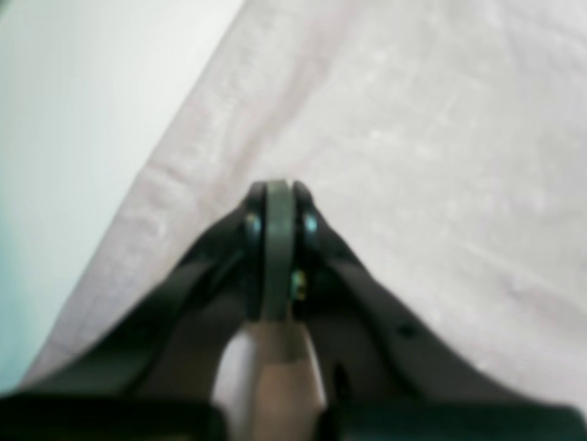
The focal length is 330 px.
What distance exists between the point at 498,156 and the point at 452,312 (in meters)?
0.054

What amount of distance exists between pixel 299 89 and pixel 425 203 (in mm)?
60

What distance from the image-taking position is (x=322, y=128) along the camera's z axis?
0.394 feet

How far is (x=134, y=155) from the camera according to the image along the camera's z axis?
11.6cm

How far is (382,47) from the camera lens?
0.123 m

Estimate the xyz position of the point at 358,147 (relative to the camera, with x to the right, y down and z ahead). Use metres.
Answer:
(0.023, -0.026, 0.119)

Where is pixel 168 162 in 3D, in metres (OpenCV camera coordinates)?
(-0.045, -0.021, 0.116)

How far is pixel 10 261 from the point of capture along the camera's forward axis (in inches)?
4.42

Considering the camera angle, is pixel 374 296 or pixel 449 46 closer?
pixel 374 296

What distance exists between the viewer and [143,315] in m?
0.064

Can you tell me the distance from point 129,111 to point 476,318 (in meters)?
0.138

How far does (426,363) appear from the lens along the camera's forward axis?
0.058 metres

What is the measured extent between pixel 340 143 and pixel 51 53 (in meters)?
0.117

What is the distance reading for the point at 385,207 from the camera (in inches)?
4.57

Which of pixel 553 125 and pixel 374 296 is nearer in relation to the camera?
pixel 374 296

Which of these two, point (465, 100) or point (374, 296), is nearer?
point (374, 296)

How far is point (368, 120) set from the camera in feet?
0.394

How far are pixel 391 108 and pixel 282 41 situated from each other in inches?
1.83

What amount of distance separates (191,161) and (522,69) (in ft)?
0.395

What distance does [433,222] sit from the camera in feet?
0.376

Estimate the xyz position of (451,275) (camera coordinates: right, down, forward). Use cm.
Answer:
(5.2, 1.8, 11.2)
